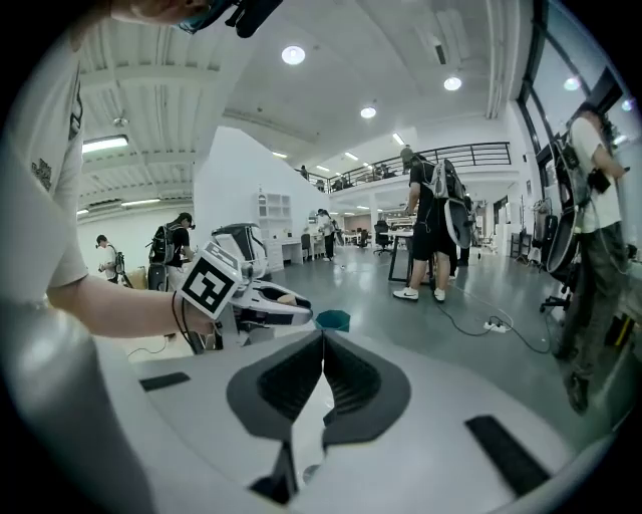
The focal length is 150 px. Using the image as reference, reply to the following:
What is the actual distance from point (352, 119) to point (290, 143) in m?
3.438

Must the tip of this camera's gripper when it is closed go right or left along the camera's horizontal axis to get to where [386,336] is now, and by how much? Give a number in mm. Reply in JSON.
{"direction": "right", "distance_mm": 523}

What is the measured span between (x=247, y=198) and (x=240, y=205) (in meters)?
0.286

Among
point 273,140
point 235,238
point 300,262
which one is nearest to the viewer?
point 235,238

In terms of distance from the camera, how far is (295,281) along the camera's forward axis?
2.748 m

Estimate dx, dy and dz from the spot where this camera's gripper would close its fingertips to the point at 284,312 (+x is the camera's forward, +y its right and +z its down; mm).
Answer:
(114, -53, 32)

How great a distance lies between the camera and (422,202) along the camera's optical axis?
138.9 cm

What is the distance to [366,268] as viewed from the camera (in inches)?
130.77

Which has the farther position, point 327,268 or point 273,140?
point 273,140

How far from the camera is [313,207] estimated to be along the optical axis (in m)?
5.182

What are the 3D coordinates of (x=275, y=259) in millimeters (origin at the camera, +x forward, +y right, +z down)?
(3616, -1187, 59)

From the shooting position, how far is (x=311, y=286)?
2431mm

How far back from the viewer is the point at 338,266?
3.732 m

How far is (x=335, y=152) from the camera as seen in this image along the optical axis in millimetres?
7070

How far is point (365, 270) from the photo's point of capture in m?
3.172

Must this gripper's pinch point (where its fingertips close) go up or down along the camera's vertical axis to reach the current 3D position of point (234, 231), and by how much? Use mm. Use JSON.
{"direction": "up", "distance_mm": 457}

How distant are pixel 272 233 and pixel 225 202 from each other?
147.6cm

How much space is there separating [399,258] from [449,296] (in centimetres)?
263.8

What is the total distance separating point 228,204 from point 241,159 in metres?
1.287

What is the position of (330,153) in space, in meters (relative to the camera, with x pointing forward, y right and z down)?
(7.227, 0.362, -5.596)

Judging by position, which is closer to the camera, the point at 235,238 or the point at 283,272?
the point at 235,238

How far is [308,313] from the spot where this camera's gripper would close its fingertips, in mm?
137

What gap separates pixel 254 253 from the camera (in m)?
2.460

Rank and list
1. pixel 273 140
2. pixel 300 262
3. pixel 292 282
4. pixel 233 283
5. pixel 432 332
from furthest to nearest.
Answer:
pixel 273 140
pixel 300 262
pixel 292 282
pixel 432 332
pixel 233 283

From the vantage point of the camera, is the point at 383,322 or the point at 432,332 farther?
the point at 383,322

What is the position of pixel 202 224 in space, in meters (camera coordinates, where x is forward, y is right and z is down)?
(2.218, -2.137, -0.575)

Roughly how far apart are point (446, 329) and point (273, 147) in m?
9.750
